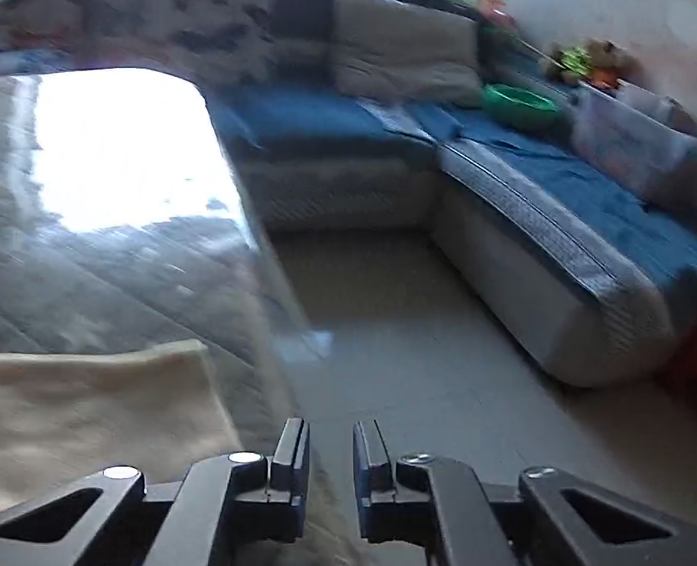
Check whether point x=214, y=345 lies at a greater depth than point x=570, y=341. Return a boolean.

false

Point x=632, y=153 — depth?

~5.2 feet

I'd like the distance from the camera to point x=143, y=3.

~5.2 feet

